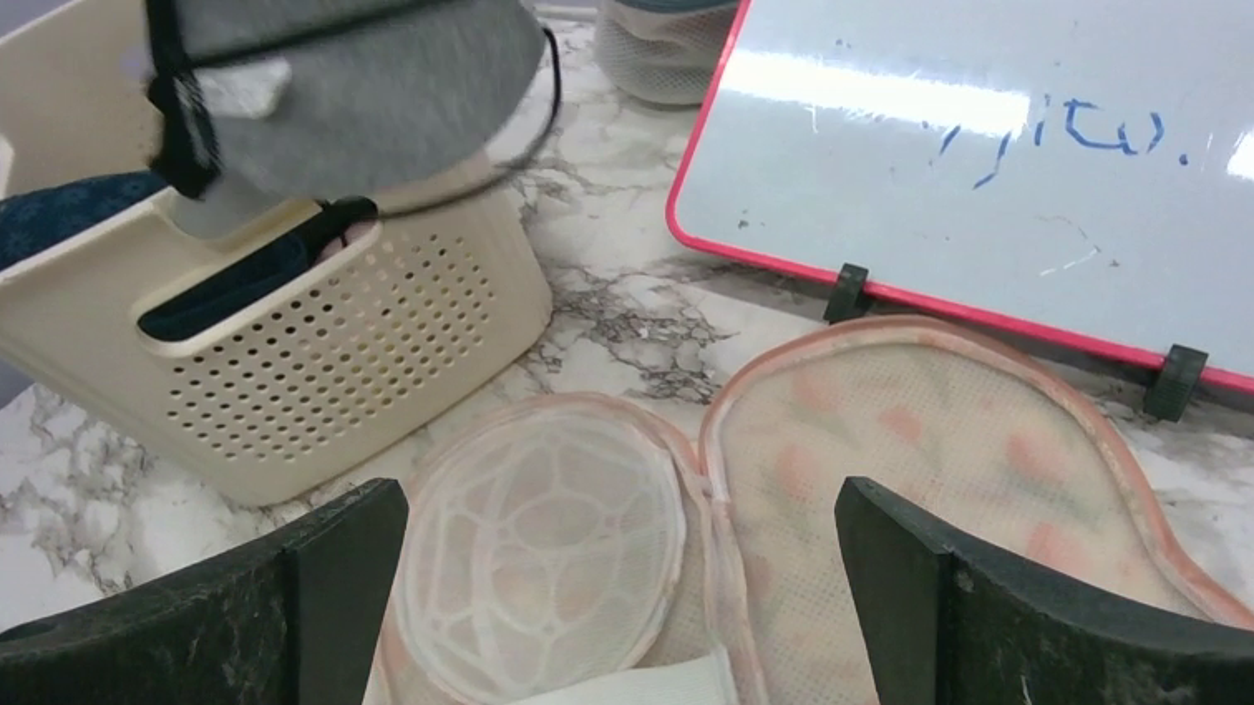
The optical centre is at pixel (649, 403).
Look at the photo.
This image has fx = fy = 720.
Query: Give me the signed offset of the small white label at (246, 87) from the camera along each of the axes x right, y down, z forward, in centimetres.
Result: (-13.0, -10.2, 23.0)
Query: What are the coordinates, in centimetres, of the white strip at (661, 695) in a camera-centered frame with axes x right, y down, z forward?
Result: (0.5, 12.5, 30.7)
